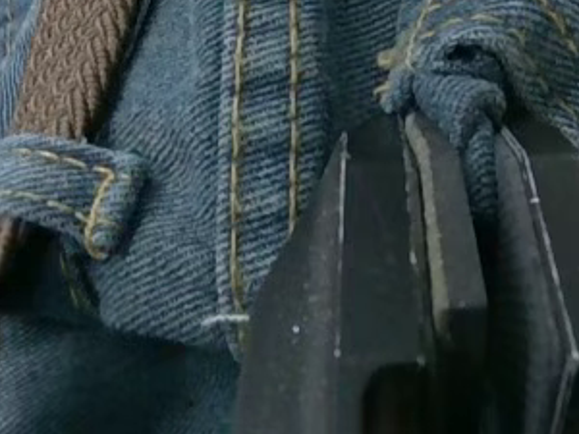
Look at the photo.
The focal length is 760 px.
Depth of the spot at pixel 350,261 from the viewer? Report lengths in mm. 63
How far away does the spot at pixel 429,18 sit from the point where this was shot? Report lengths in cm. 9.0
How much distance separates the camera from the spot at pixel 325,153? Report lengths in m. 0.093
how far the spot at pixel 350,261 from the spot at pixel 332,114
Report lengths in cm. 3.6
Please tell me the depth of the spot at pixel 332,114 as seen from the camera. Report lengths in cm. 9.5
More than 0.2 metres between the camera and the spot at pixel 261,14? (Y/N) N
